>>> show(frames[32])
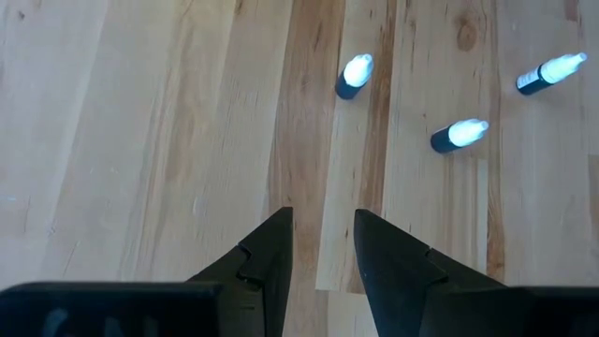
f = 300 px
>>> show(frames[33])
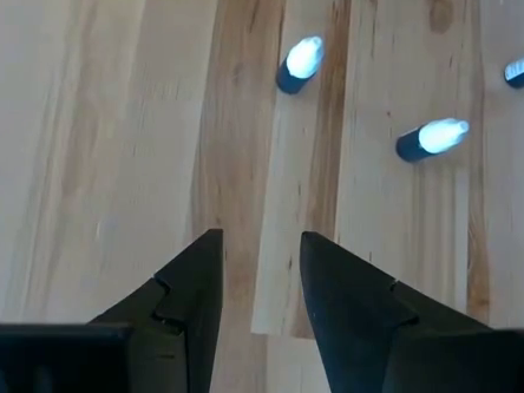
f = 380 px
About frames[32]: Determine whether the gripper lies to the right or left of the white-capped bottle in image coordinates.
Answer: Left.
